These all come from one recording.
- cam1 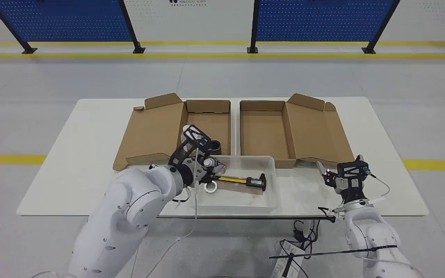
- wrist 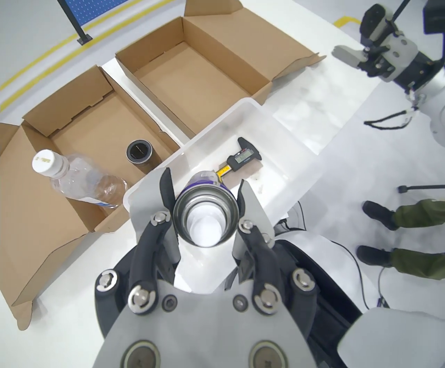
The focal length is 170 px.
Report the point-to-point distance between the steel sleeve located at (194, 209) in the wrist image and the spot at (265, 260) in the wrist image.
4.9 cm.
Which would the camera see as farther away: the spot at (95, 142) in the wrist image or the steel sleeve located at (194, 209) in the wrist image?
The spot at (95, 142) in the wrist image.
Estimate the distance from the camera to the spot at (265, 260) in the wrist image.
7.5 cm.
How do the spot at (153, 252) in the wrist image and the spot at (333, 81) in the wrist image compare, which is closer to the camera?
The spot at (153, 252) in the wrist image.
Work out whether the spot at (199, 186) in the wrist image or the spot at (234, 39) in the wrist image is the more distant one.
The spot at (234, 39) in the wrist image.
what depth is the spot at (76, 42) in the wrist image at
161.1 cm.
